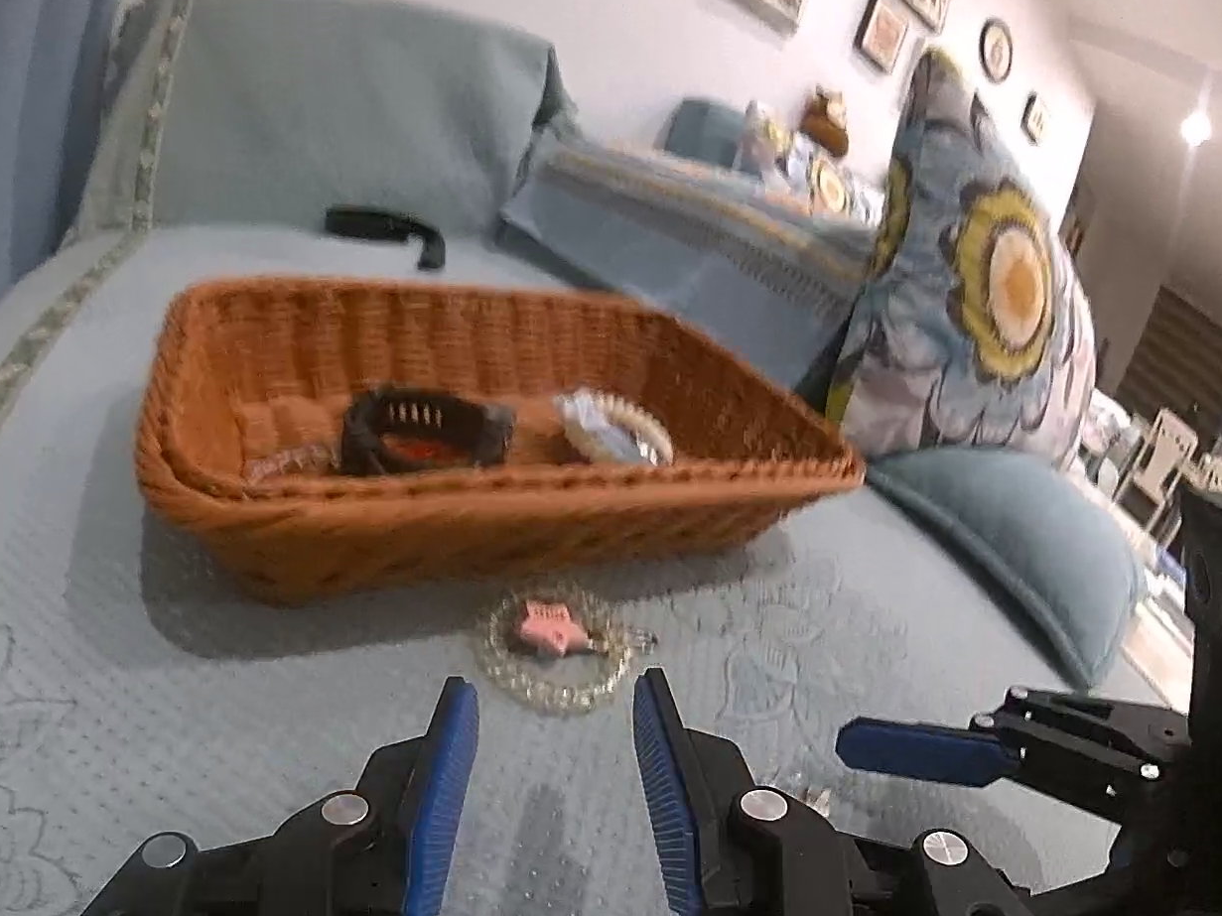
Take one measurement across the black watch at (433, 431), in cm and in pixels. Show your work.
True size: about 5.7 cm
Endpoints: (342, 431), (512, 431)
Size in the image = 512 - 342 = 170 px
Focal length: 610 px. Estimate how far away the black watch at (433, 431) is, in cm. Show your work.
Depth = focal length * true size / size in the image = 610 * 5.7 / 170 = 20.5 cm
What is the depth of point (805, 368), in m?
0.518
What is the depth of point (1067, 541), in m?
0.364
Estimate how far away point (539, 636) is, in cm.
19.2
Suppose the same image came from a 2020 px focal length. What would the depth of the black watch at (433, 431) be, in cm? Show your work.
Depth = focal length * true size / size in the image = 2020 * 5.7 / 170 = 67.7 cm
